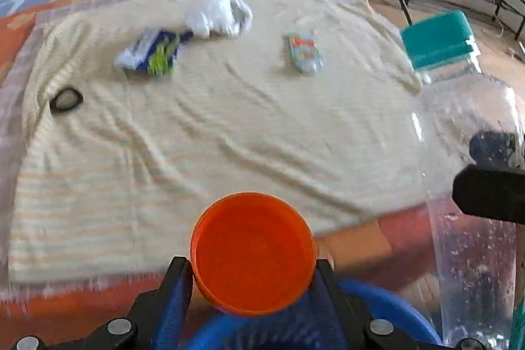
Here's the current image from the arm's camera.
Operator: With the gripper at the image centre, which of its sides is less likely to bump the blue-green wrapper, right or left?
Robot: right
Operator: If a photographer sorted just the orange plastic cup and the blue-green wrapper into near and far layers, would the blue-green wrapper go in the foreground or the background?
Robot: the background
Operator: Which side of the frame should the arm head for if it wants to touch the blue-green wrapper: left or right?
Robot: left
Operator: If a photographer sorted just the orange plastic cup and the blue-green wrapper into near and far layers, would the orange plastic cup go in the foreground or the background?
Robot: the foreground
